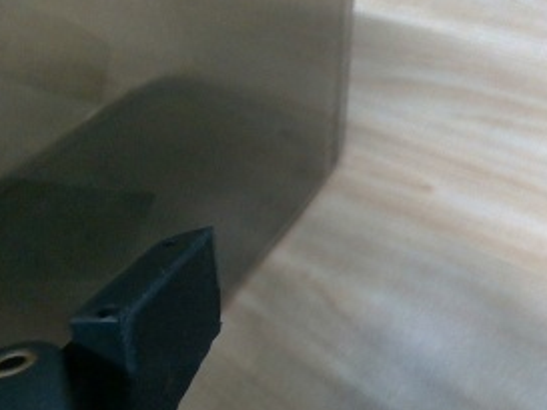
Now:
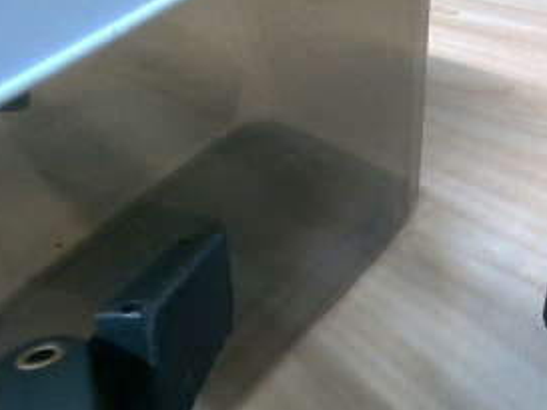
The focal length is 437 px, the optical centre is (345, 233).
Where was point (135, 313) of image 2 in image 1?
on the gripper
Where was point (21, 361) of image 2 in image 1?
on the gripper
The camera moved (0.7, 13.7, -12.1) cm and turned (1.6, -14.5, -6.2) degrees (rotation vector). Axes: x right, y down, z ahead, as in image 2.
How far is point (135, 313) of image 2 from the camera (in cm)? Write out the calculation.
In image 1: it moves with the camera, so can't triangulate
Estimated depth ≈ 6.5 cm
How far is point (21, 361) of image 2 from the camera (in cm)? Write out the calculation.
In image 1: it moves with the camera, so can't triangulate
Estimated depth ≈ 6.1 cm
